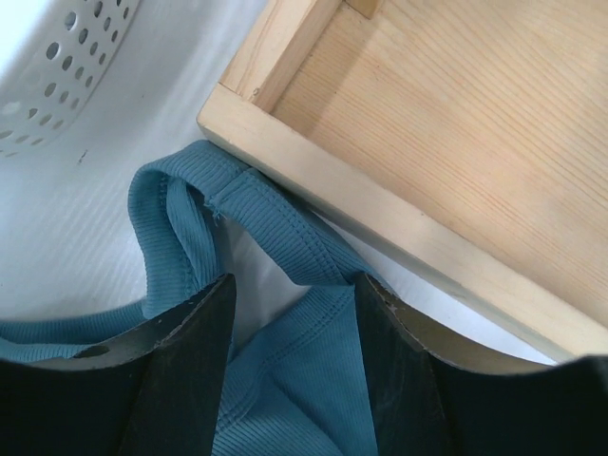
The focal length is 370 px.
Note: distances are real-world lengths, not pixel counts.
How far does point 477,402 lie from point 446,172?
152 millimetres

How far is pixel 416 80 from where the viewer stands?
18.3 centimetres

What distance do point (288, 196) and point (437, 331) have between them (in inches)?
3.09

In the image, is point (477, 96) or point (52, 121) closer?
point (52, 121)

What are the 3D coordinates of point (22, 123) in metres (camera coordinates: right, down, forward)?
(-0.101, -0.039, 0.132)

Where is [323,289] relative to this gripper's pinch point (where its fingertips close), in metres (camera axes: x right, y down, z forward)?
(0.013, 0.008, 0.031)

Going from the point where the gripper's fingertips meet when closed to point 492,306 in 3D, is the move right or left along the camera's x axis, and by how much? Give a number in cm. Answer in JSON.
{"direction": "right", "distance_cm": 7.6}

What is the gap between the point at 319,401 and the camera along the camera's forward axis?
17.7cm

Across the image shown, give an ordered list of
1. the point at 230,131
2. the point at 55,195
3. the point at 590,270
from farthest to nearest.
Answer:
the point at 590,270 → the point at 55,195 → the point at 230,131

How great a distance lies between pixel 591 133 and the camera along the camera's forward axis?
0.630 ft

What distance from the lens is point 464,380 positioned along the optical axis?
0.178 ft

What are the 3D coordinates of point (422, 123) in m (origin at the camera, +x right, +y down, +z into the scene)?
(0.059, -0.054, 0.184)

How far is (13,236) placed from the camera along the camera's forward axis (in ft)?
0.56

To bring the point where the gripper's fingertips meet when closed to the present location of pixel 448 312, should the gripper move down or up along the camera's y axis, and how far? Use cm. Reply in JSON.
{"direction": "down", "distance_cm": 2.1}

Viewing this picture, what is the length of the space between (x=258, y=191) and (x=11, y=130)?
0.296 feet

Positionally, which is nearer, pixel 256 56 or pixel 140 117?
pixel 256 56

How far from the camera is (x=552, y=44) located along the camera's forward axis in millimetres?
190

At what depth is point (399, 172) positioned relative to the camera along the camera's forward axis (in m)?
0.18

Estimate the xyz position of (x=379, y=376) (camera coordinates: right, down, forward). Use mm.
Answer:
(22, 43, 109)

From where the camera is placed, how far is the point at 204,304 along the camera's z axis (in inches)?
4.25

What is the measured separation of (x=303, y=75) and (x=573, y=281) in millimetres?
174

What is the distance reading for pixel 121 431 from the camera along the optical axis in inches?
2.34

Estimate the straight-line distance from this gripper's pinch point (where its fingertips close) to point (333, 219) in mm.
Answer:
34

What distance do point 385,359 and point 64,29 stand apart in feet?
0.47

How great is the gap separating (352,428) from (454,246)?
0.337 feet

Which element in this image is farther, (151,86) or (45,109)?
(151,86)

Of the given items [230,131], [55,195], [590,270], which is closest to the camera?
[230,131]
